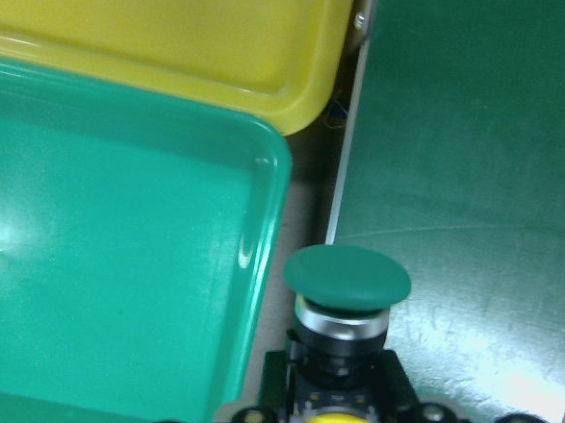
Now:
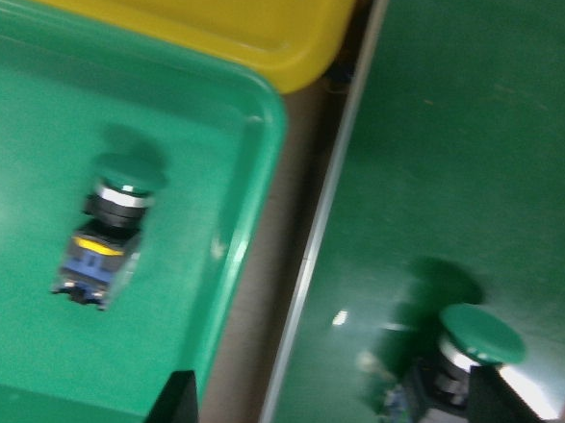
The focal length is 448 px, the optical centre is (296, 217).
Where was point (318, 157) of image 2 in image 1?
[323, 184]
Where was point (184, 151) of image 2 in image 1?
[203, 189]
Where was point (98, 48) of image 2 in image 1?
[122, 109]
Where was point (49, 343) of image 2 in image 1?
[97, 365]
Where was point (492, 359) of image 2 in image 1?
moved
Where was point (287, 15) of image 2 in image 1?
[285, 61]
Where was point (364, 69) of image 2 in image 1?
[353, 115]
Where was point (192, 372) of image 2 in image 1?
on the gripper
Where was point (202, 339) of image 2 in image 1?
[231, 356]
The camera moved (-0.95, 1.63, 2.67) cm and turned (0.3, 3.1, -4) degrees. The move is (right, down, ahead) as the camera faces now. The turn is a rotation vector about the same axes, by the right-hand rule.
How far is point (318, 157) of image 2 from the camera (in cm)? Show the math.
Match in image 1: (323, 184)
Lens distortion: small
Without the rotation = (323, 184) rotated by (-0.3, -3.1, 4) degrees = (301, 188)
Parallax in y = 188 - 157 = 31 px
Pixels from centre = 188 - 217 = -29 px
Depth = (focal length * move down - pixels from centre * move ahead) / parallax = (448 * 1.63 - (-29) * 2.67) / 31 = (730.24 - (-77.43)) / 31 = 807.67 / 31 = 26.1 cm
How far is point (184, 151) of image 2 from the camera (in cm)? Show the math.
Match in image 1: (203, 189)
Lens distortion: small
Without the rotation = (203, 189) rotated by (-0.3, -3.1, 4) degrees = (180, 184)
Parallax in y = 184 - 151 = 33 px
Pixels from centre = 184 - 217 = -33 px
Depth = (focal length * move down - pixels from centre * move ahead) / parallax = (448 * 1.63 - (-33) * 2.67) / 33 = (730.24 - (-88.11)) / 33 = 818.35 / 33 = 24.8 cm
